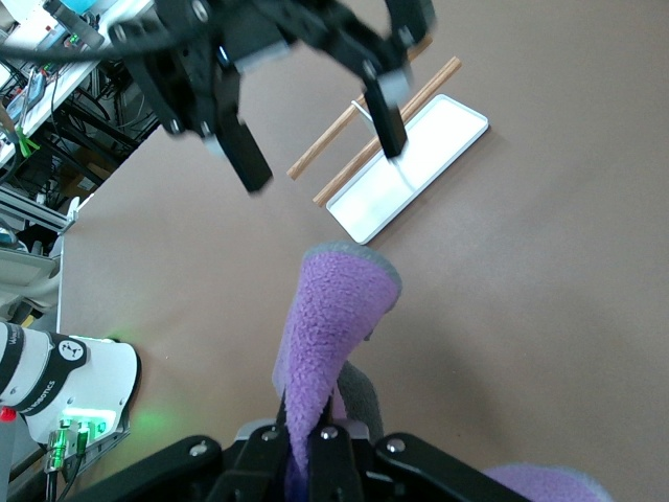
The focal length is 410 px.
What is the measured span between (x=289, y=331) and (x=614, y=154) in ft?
1.462

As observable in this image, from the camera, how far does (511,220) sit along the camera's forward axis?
18.18 inches

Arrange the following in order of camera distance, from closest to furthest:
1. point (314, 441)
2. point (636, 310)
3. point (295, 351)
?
1. point (314, 441)
2. point (295, 351)
3. point (636, 310)

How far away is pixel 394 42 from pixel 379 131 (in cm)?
5.7

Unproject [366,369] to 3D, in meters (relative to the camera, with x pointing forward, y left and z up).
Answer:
(0.482, -0.035, -0.139)

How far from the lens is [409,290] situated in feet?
1.622

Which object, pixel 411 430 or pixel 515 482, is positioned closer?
pixel 515 482

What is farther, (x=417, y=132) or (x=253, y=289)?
(x=253, y=289)

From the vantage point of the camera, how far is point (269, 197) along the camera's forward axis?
70.2cm

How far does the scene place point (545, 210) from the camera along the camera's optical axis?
1.464ft

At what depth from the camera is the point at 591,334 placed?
37.7cm

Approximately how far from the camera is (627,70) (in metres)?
0.462

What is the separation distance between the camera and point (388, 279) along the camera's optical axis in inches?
6.35

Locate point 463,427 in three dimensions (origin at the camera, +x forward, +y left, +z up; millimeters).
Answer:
(403, -127, -175)

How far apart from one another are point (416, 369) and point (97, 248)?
0.851 meters

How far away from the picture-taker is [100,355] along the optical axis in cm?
65.9
